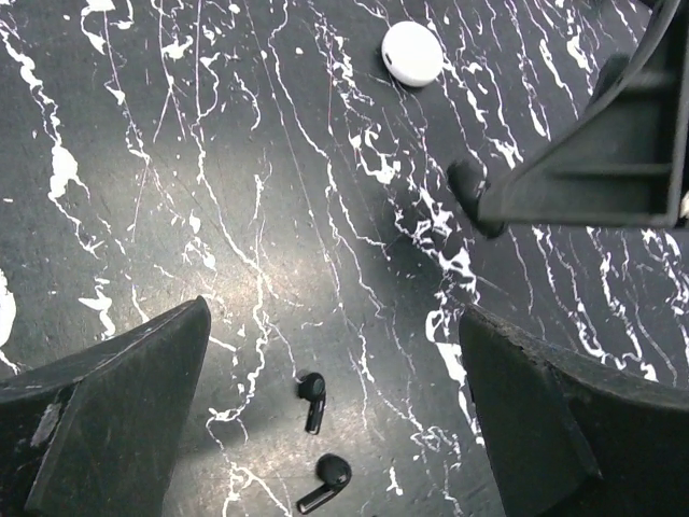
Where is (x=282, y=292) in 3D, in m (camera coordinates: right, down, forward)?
(-0.031, 0.018, 0.242)

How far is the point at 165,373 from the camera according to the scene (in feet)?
0.372

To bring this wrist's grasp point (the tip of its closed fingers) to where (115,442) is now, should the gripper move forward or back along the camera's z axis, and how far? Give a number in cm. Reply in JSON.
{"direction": "back", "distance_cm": 6.0}

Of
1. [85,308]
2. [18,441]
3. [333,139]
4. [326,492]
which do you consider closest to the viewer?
[18,441]

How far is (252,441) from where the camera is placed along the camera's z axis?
21.5cm

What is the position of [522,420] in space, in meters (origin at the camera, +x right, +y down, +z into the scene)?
(0.043, 0.037, 0.097)

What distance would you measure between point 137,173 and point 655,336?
1.422ft

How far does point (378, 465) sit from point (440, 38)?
1.088 ft

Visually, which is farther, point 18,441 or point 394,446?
point 394,446

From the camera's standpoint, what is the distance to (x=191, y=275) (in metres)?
0.223

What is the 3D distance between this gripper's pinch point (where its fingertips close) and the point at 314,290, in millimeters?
101

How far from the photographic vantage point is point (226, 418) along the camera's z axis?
213 mm

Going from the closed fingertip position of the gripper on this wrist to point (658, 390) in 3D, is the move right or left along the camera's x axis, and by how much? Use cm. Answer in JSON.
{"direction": "right", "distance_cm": 5.9}

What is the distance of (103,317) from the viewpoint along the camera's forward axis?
0.202m

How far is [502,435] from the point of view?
10.9 centimetres

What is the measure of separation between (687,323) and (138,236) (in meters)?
0.477

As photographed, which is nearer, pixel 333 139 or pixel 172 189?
pixel 172 189

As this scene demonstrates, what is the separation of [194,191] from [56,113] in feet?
0.255

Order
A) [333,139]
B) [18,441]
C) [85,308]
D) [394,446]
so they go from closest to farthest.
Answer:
[18,441] → [85,308] → [394,446] → [333,139]

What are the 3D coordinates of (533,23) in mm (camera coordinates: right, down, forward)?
(197, -238, 417)

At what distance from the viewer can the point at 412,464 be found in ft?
0.814

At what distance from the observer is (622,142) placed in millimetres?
190

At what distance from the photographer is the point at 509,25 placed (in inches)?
15.73

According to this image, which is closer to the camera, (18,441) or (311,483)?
(18,441)

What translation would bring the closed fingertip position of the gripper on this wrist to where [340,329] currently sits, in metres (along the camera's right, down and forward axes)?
(0.004, 0.021, 0.102)

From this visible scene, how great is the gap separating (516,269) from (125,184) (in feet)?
0.894

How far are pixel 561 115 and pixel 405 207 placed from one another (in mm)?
220
